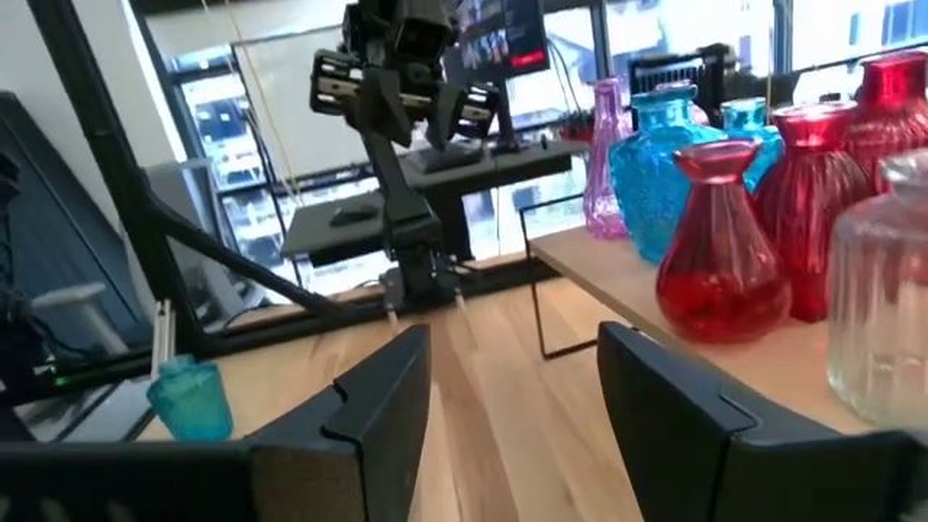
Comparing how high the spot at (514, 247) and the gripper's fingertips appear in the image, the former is higher.
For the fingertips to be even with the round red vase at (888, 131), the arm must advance 16 cm.
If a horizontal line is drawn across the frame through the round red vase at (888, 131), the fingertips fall below it.
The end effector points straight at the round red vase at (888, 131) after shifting 21 cm to the right and 3 cm up.
